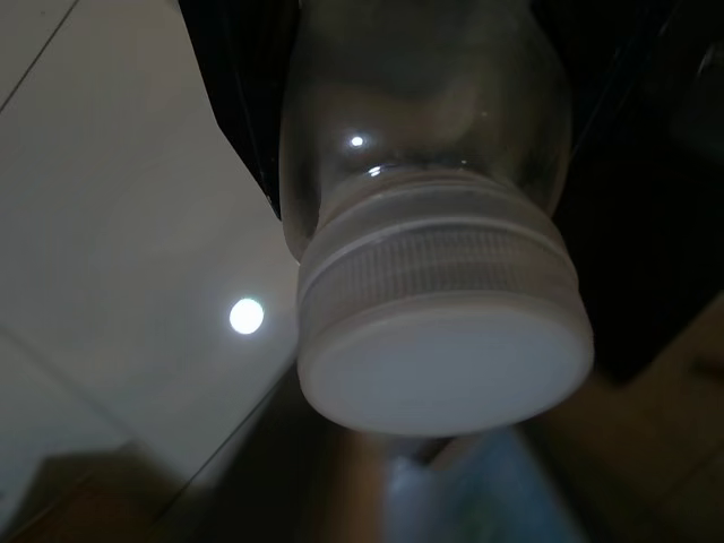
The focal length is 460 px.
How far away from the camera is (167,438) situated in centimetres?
86.5

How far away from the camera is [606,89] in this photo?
71 millimetres

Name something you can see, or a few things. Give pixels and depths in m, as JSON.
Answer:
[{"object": "white cap", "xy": [441, 341], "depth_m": 0.059}]

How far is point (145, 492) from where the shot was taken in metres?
0.873

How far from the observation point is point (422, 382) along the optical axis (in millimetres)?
66

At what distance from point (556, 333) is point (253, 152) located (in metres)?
0.054

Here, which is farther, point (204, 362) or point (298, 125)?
point (204, 362)

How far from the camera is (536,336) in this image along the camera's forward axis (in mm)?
60

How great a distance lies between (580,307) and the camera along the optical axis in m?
0.065

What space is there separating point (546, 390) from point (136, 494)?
101.5cm

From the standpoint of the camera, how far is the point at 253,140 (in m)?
0.075

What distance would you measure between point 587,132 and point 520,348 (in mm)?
40

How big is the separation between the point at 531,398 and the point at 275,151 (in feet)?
0.191

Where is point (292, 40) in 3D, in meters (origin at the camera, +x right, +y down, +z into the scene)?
(-0.011, -0.036, 0.072)

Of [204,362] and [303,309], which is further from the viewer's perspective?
[204,362]

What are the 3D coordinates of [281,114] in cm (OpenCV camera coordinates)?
(-1.3, -2.5, 7.5)

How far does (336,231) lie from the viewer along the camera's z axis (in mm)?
64
